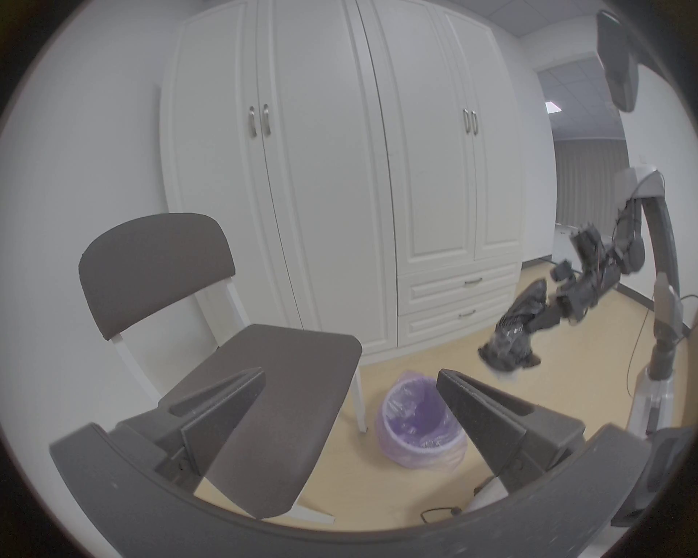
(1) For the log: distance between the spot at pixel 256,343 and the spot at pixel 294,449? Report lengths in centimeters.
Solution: 30.2
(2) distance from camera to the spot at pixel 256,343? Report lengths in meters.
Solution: 0.444
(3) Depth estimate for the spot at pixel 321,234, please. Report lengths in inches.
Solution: 24.5
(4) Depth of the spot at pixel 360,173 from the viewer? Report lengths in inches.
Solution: 22.5
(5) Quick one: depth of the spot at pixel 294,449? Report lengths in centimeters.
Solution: 20.1
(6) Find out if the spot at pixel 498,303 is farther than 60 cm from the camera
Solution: yes
